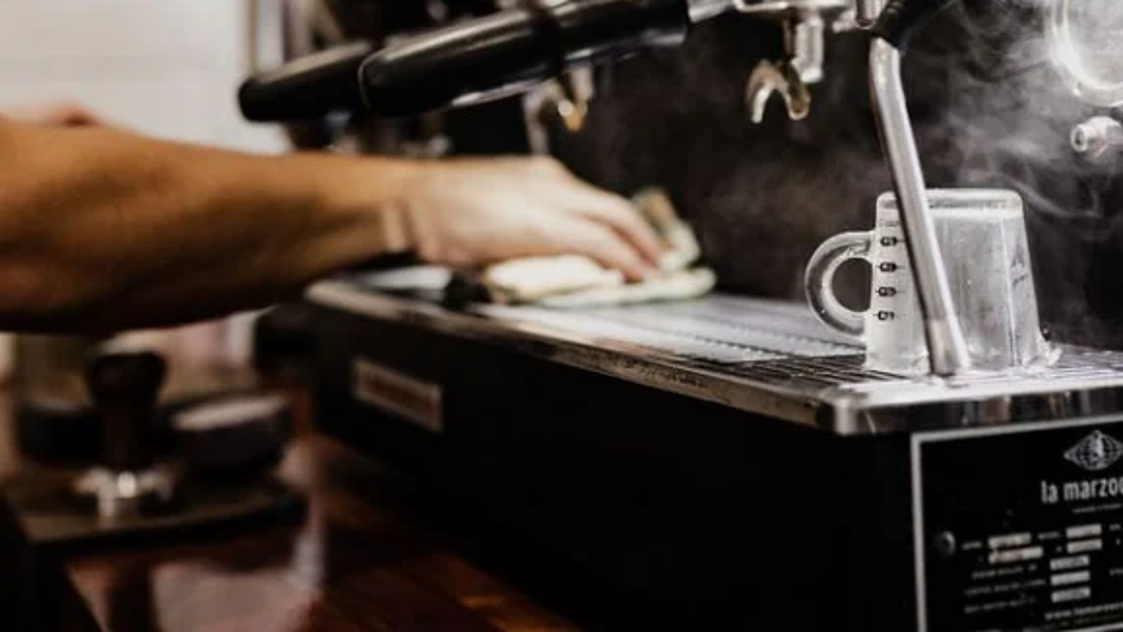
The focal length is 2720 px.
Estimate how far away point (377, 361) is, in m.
1.460
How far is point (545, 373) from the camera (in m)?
1.223
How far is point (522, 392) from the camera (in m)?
1.250
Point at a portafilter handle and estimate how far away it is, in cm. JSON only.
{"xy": [520, 47], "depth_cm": 118.6}
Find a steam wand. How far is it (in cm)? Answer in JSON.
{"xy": [898, 113], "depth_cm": 103.4}
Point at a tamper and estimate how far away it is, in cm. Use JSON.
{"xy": [127, 437], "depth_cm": 149.0}
